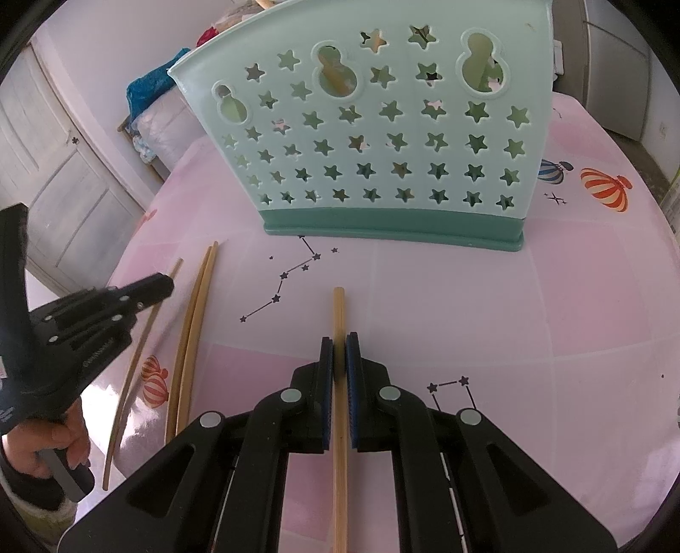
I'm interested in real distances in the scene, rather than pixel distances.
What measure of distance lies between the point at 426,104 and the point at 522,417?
0.141m

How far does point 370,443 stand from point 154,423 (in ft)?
0.531

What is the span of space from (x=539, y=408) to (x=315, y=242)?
0.166m

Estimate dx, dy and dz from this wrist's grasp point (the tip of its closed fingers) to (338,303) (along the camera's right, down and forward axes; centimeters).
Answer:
(0.0, -2.5, 1.3)

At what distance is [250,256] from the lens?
0.189m

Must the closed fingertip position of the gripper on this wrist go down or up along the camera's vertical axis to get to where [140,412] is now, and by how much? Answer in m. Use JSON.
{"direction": "down", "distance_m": 0.063}

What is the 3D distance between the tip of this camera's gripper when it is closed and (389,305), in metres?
0.037

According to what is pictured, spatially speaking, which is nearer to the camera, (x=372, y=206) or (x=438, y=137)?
(x=438, y=137)

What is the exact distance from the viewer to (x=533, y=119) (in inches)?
2.64

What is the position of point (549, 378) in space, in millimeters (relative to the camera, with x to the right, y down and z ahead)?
(102, 46, 88)

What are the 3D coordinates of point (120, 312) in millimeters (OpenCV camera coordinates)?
(-141, 21, 127)

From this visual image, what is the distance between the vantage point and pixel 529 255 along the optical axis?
12.5 centimetres

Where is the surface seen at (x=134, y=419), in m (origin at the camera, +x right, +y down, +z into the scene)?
(-0.158, 0.107, 0.136)

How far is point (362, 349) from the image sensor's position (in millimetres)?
128

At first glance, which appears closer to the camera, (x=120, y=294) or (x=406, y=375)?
(x=406, y=375)

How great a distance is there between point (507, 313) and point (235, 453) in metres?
0.133

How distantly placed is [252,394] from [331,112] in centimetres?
14.7

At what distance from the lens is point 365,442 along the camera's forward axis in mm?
65

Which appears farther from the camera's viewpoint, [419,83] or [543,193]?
[543,193]

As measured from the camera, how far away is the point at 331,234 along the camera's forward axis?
17.2 cm

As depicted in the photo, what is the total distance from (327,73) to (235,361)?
0.514ft

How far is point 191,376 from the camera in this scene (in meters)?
0.144

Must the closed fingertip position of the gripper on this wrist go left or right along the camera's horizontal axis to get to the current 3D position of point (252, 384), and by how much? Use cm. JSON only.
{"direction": "left", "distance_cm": 4.8}

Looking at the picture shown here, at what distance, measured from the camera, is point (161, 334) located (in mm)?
174

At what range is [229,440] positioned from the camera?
63 mm

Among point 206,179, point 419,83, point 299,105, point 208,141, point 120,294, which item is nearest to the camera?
point 419,83

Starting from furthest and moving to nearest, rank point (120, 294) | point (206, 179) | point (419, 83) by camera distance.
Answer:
point (206, 179)
point (120, 294)
point (419, 83)
